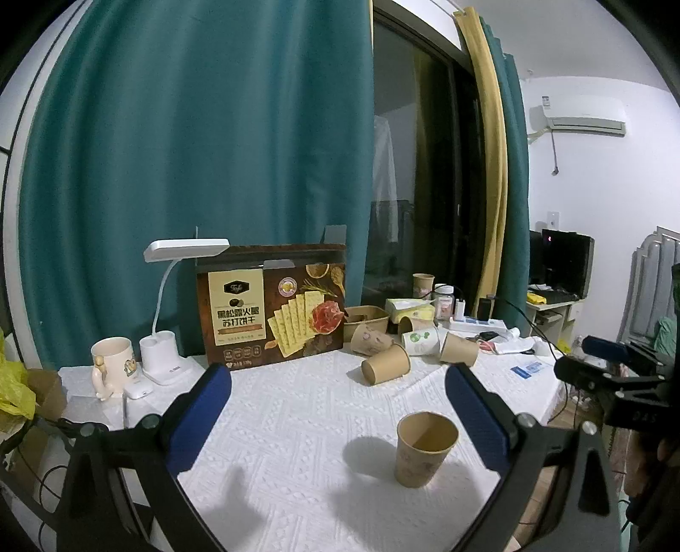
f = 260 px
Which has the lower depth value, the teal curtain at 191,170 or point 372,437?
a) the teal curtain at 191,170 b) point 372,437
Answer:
b
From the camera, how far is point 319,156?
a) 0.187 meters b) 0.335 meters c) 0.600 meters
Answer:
c
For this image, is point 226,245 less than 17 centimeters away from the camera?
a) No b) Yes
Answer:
a
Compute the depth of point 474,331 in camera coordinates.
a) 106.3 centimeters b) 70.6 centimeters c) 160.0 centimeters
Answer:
b
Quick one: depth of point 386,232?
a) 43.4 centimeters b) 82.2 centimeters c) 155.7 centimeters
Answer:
c
